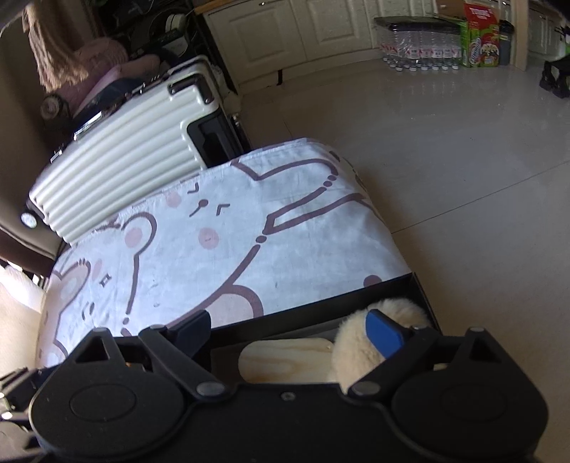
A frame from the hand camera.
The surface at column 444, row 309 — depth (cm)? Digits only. 38.5
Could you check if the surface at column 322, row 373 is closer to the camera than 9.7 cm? No.
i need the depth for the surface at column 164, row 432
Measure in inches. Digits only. 1.5
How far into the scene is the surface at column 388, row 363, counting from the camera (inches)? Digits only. 2.6
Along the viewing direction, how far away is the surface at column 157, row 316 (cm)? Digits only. 31.3
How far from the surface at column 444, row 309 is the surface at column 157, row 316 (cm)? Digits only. 44.1
